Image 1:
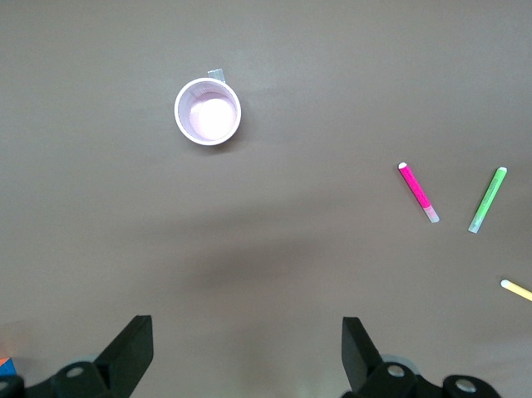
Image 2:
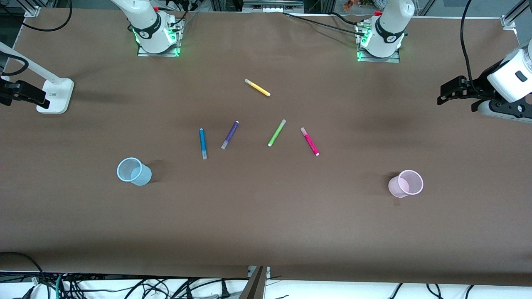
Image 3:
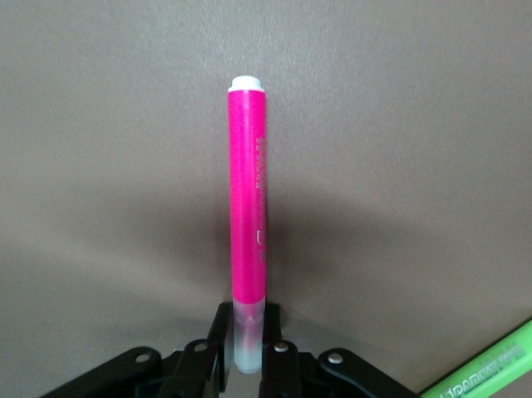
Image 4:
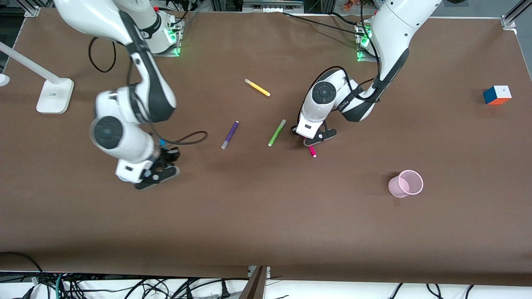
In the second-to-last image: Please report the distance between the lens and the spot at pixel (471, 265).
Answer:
0.152m.
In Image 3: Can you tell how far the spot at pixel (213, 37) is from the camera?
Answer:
0.129m.
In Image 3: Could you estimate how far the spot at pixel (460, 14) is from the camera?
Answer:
0.129m.
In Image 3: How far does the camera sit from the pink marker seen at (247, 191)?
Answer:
0.128m.
